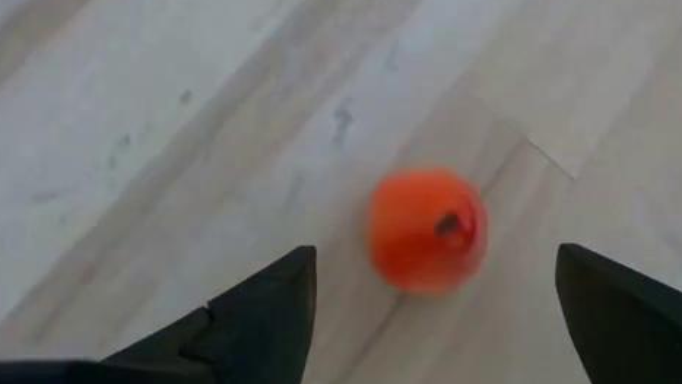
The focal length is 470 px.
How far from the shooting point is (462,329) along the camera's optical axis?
0.394 ft

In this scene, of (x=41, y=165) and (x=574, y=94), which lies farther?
(x=574, y=94)

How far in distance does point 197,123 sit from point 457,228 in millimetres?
66

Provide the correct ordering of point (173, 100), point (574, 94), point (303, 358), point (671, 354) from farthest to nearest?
point (574, 94) > point (173, 100) > point (303, 358) > point (671, 354)

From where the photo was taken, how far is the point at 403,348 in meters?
0.118

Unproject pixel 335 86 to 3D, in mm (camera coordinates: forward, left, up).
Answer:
(125, 1, 28)

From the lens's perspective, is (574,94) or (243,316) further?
(574,94)

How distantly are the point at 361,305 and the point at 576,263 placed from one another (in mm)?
52

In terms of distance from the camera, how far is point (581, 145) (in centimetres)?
13.6

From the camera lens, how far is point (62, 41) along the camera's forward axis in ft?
0.379

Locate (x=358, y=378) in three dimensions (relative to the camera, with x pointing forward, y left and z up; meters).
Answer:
(0.116, -0.005, -0.045)

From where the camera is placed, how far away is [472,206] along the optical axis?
10.0cm

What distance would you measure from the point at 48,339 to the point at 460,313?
0.311ft

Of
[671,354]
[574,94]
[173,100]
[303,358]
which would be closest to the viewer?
[671,354]

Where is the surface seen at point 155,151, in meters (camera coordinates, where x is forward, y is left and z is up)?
(0.115, 0.043, 0.010)

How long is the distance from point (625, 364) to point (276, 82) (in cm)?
9.8

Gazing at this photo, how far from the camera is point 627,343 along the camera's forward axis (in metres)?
0.075

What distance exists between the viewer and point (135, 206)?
114mm

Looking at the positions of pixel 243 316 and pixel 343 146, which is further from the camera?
pixel 343 146

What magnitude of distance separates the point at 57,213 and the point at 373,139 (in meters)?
0.075

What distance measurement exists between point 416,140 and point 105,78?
0.078m

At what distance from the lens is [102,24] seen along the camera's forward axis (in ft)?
0.384

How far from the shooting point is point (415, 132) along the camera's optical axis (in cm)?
12.8
